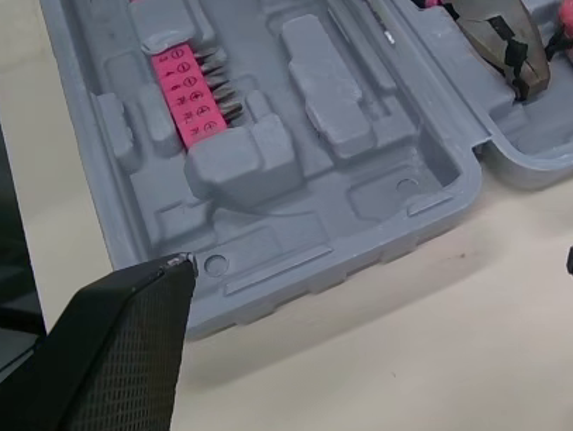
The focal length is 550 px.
Has the point at (135,227) got more than 340 millimetres of space between it and the camera? Reply YES or NO.
Answer: NO
What's the camera's distance to the point at (416,399)?
Answer: Estimated at 160 millimetres.
Is the point at (479,126) farther from the camera than the point at (96,342), or is it the other way around?
Answer: Looks like the point at (479,126).
What's the length of the vector from the point at (135,227) to the point at (416,399)?
Answer: Looks like 105 millimetres.
